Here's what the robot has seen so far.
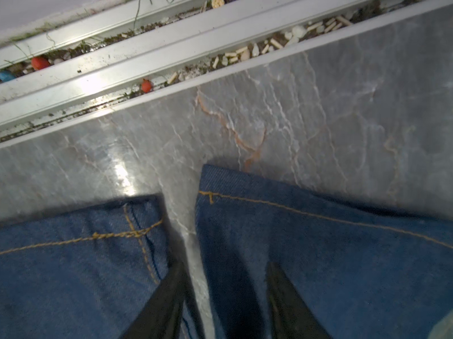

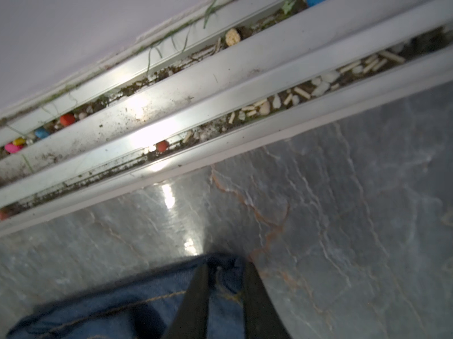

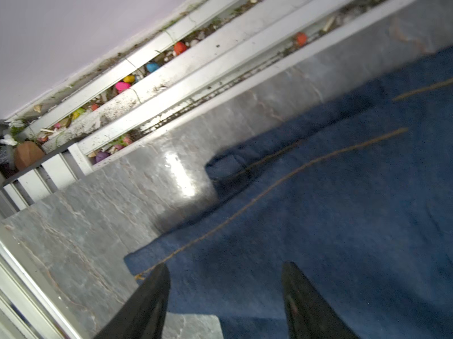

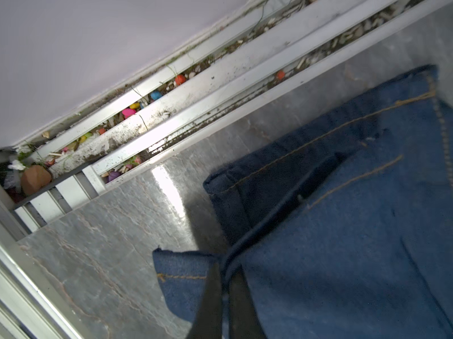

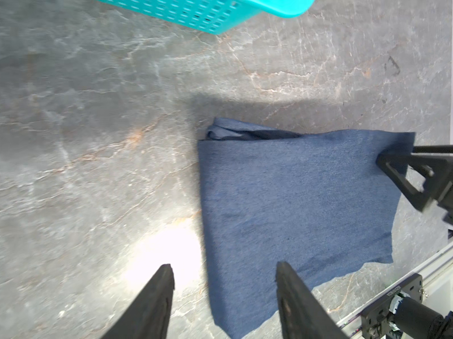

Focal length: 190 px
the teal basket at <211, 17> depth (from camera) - 18 cm
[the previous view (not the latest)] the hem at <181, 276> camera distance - 12 cm
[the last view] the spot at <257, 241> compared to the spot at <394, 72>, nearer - the spot at <257, 241>
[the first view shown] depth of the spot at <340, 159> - 10 cm
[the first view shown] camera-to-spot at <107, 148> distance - 9 cm
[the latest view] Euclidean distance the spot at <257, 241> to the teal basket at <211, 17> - 22 cm
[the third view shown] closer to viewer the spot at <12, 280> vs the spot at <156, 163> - the spot at <156, 163>
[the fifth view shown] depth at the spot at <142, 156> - 20 cm
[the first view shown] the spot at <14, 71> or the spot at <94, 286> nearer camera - the spot at <94, 286>
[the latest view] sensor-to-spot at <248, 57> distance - 24 cm
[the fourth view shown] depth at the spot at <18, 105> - 13 cm
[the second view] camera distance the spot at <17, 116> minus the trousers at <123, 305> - 3 cm
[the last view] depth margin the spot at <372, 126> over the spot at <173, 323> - 13 cm
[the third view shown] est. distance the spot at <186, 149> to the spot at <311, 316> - 9 cm
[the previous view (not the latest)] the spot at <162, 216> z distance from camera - 15 cm
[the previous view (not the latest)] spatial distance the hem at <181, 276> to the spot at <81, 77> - 15 cm
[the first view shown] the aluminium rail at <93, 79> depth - 10 cm
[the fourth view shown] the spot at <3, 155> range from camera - 18 cm
